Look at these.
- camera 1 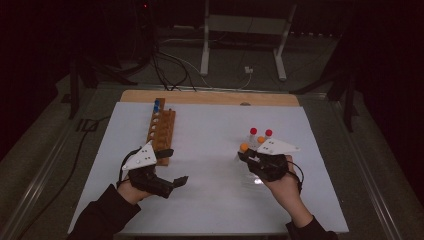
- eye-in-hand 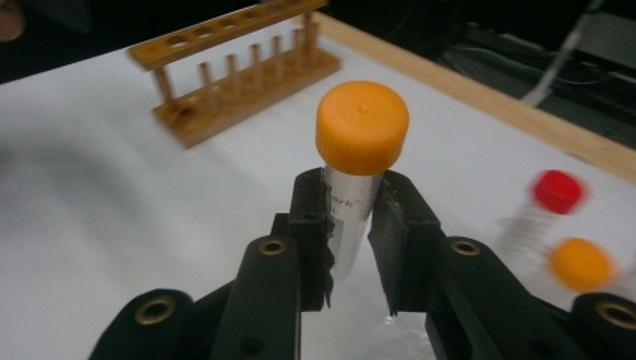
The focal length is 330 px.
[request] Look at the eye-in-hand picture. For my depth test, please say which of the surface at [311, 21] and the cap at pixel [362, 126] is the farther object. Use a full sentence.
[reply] Between the surface at [311, 21] and the cap at pixel [362, 126], the greater distance from the camera belongs to the surface at [311, 21].
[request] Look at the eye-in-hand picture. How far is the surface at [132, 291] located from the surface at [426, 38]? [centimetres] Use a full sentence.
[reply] The segment joining the surface at [132, 291] and the surface at [426, 38] has a length of 169 cm.
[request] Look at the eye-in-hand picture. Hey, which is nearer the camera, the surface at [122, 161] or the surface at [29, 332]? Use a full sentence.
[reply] Of the surface at [122, 161] and the surface at [29, 332], the lower depth value goes to the surface at [29, 332].
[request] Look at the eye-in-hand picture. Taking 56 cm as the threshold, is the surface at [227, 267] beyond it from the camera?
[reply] No
